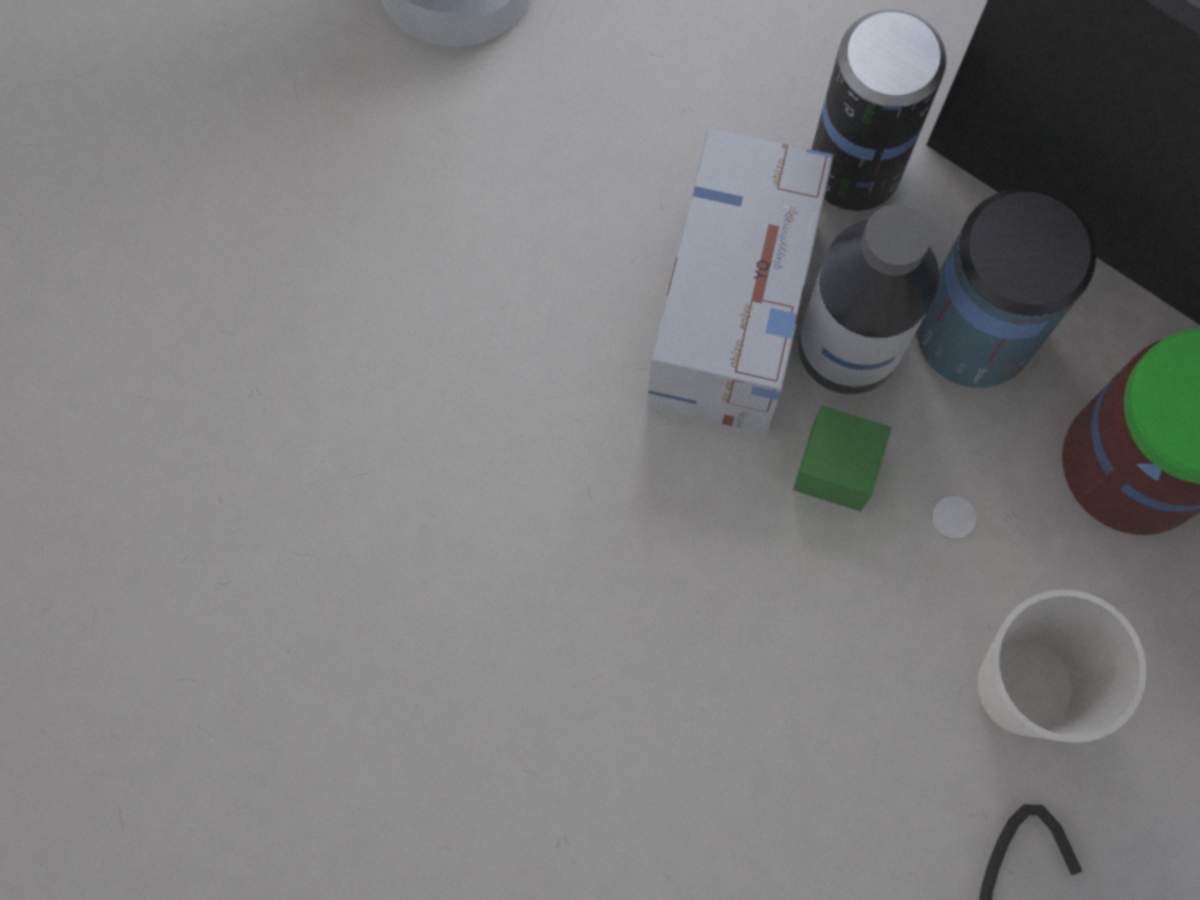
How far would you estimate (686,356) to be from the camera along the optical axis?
2.659ft

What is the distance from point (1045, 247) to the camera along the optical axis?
2.562ft

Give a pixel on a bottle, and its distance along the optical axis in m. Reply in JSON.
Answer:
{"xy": [869, 300], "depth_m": 0.774}

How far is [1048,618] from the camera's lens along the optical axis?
0.809m

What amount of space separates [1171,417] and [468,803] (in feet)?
1.293

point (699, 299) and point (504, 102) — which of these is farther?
point (504, 102)

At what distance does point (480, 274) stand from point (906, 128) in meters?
0.247

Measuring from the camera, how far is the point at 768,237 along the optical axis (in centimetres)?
82.7

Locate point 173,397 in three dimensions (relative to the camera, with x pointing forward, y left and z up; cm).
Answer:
(89.0, 23.3, 2.9)

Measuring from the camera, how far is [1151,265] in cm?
88.0

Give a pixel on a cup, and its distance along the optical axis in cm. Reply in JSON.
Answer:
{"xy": [1063, 669], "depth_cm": 84.5}

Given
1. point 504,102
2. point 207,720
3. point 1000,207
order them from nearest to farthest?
point 1000,207
point 207,720
point 504,102

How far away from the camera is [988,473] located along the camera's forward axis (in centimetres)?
87.7

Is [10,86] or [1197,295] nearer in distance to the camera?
[1197,295]

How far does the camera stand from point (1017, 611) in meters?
0.775

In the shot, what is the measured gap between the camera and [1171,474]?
768 mm

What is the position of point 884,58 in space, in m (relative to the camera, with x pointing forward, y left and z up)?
(0.794, -0.139, 0.191)

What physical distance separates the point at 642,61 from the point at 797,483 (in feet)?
0.882

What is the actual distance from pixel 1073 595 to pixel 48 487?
535 millimetres
